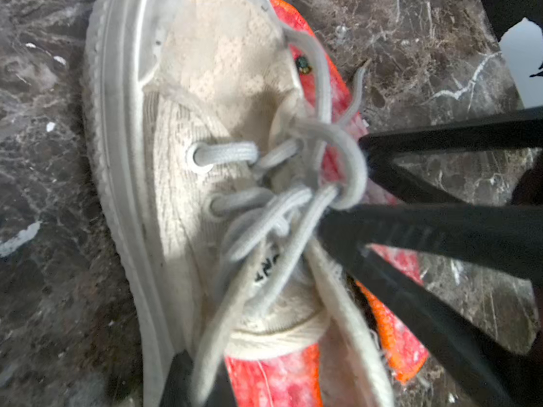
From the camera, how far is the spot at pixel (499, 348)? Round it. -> 11cm
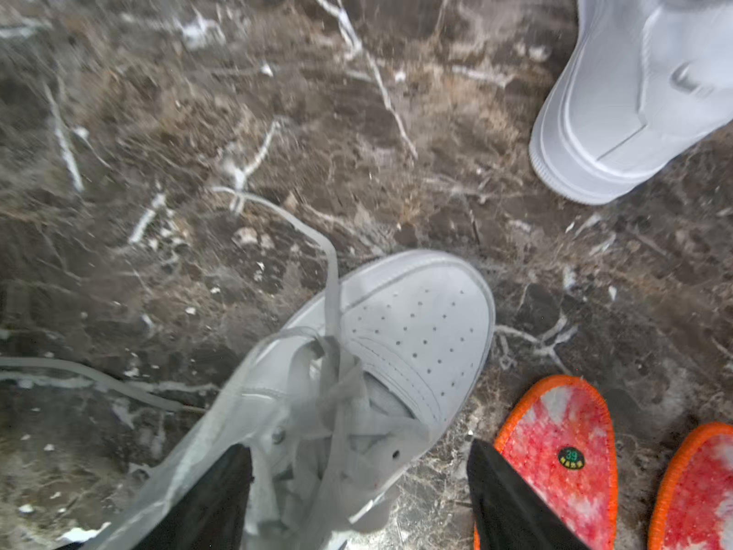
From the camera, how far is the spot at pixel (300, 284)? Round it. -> 21cm
